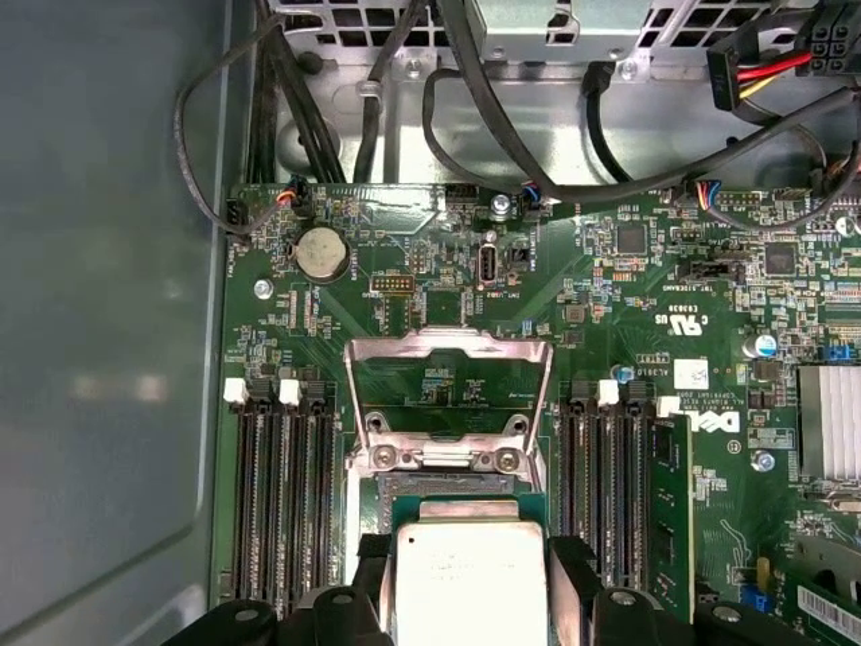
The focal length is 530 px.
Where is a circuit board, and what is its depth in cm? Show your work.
Position in the image: (680, 322)
Endpoints: (225, 401), (798, 419)
Span in the image = √((798 - 225)² + (419 - 401)²) = 573 px
Real span ≈ 21.7 cm
Depth = focal length · real span / span in the image = 530 · 21.7 / 573 = 20.1 cm
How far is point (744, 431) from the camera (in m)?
0.20
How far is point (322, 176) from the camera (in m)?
0.23
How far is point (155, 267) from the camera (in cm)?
16.9
